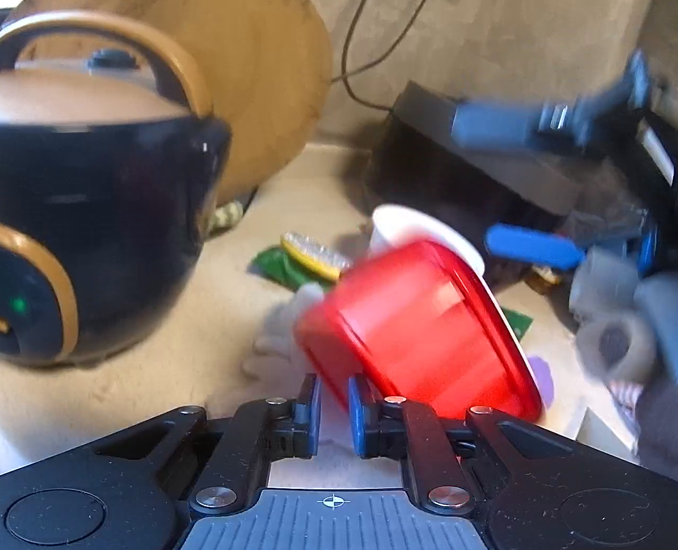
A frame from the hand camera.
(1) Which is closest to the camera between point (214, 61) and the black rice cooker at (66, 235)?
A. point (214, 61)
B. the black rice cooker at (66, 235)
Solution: B.
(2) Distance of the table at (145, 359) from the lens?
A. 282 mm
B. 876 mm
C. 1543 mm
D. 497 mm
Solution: A.
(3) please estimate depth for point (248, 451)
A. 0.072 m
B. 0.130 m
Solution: A.
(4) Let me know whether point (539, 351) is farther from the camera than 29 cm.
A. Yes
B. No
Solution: A.
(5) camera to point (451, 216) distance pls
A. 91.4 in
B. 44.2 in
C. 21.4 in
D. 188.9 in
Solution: C.
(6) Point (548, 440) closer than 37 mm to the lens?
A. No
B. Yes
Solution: A.
